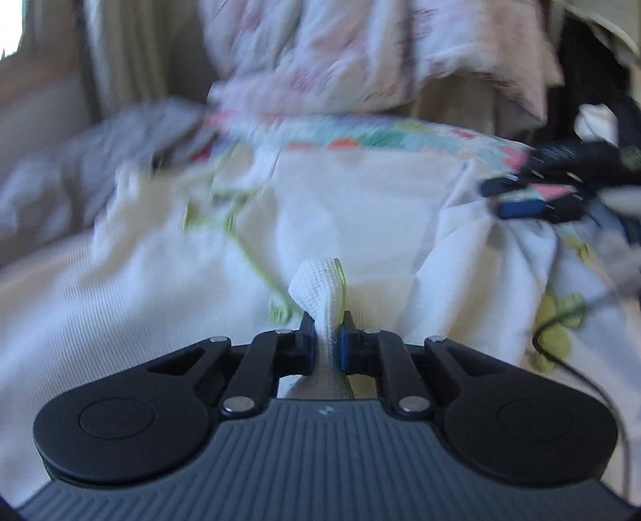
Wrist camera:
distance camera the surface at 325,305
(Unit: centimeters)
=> Its depth is about 13.1 centimeters.
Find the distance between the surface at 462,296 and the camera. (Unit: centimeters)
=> Somewhere near 16.7 centimeters.
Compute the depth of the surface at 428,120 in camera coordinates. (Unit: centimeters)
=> Approximately 71.7 centimeters.
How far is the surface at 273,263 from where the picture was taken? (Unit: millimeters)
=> Around 212 millimeters.
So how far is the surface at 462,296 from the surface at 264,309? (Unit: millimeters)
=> They're about 119 millimeters apart.
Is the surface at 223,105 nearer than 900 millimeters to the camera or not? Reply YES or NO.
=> YES.
